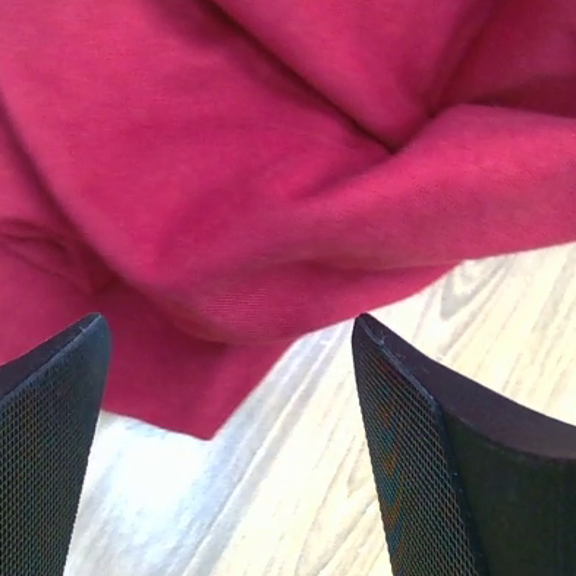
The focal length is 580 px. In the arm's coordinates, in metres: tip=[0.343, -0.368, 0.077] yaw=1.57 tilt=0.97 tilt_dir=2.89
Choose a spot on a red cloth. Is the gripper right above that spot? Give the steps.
Red cloth: at (223, 122)
Going straight down, the gripper lands at: (227, 327)
Offset right in the image ≈ 0.005 m
Offset up in the image ≈ 0.058 m
Image right, in the arm's axes = (cos(yaw), sin(yaw)) = (cos(1.57), sin(1.57)) = (0.001, 1.000)
Image up, in the arm's axes = (-sin(yaw), cos(yaw)) = (-1.000, 0.001)
Move = offset right × image right + offset up × image up = 0.005 × (0.001, 1.000) + 0.058 × (-1.000, 0.001) = (-0.058, 0.005) m
Goal = tip + move = (0.343, -0.368) + (-0.058, 0.005) = (0.285, -0.363) m
Distance to move = √((-0.058)² + 0.005²) = 0.058 m
Lined up (within 0.02 m)? 0.058 ≥ 0.02, so no
